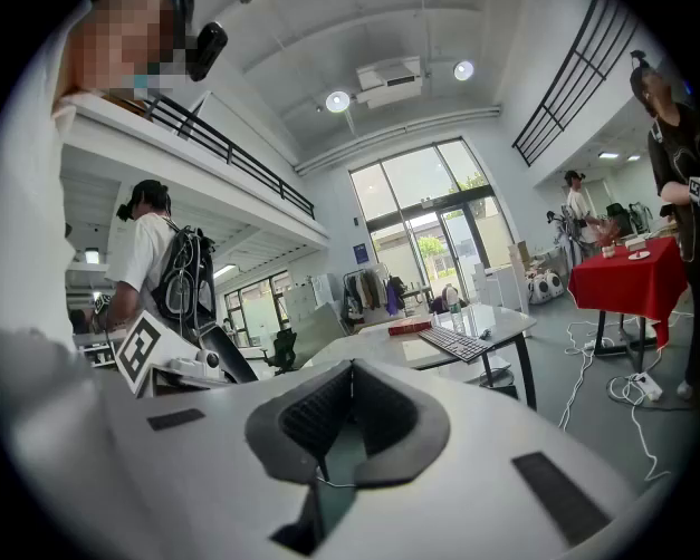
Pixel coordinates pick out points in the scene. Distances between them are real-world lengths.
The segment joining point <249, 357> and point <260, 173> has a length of 5.02 m.
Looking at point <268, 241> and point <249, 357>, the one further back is point <249, 357>.
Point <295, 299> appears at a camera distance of 3.75 m.
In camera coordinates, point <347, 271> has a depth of 3.82 m.
